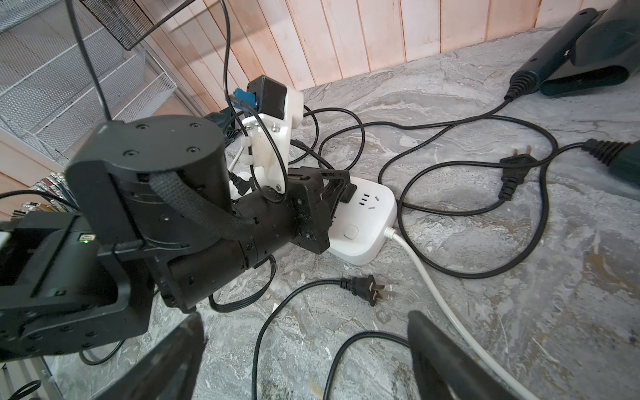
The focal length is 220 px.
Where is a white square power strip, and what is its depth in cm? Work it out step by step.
Location: (363, 217)
Endpoints: (344, 259), (379, 184)
Span in the image = √((379 - 344)² + (259 - 184)²) = 83 px
True span ≈ 9.9 cm
Distance from the camera = focal length · true span / span in the image = 220 · 9.9 / 83 = 26.2 cm
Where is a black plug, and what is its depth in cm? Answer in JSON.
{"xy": [363, 288], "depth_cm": 23.3}
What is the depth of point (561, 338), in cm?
17.3
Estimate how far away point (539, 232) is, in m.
0.212
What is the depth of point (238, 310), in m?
0.311
